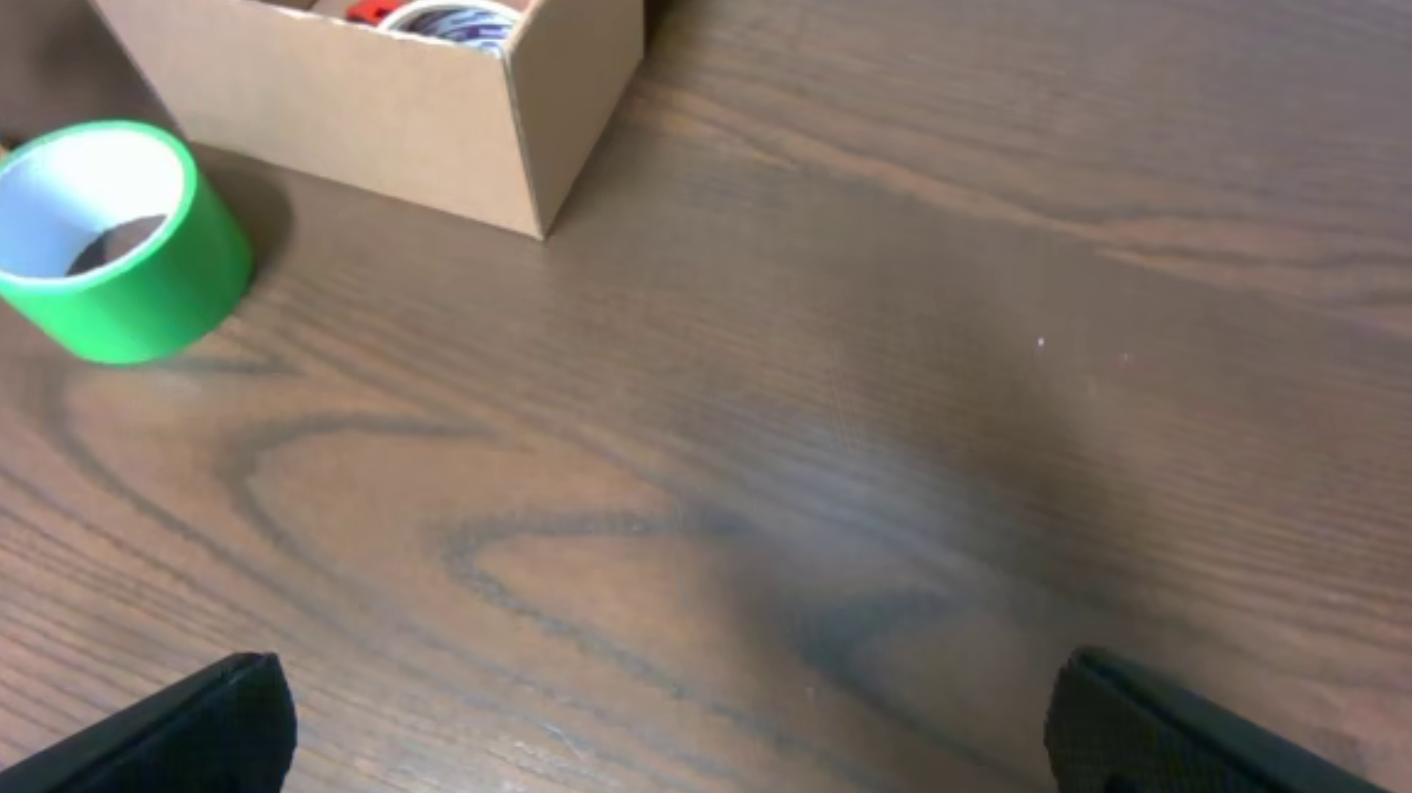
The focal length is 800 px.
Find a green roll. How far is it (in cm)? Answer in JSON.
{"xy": [109, 175], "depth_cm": 34.0}
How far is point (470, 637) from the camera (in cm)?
27.9
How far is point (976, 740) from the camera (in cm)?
26.5
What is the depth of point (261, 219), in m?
0.364
